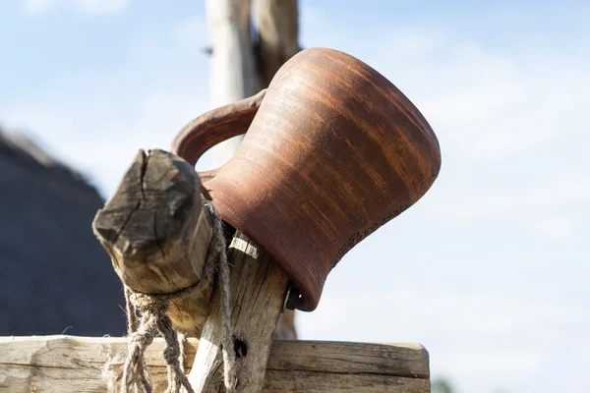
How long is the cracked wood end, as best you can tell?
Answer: About 3.7 inches.
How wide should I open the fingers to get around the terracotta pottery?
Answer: It measures about 5.3 inches.
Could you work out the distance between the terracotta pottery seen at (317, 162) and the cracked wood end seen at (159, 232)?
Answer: That's roughly 5.6 inches.
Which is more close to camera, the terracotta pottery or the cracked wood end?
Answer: The closer one is the cracked wood end.
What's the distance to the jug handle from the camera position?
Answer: I'd estimate 28.4 inches.
